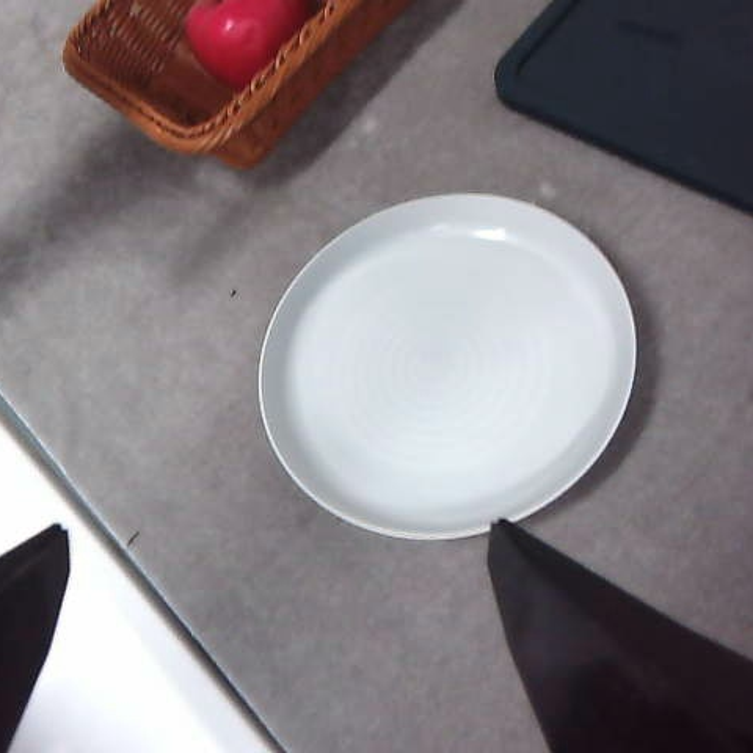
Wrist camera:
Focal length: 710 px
Along the line the hand is pointing, how far ahead of the fingertips does the red tomato lie?
Something like 38.1 cm.
In the wrist view, how should the gripper be shifted to sit in line with the red tomato?
The offset is 2.6 cm to the left and 10.9 cm up.
Relative to the gripper, how far over to the left or right is the white plate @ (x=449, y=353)?
8.8 cm to the right or so.
What forward advance puts the fingertips level with the white plate?
24.1 cm in the pointing direction.
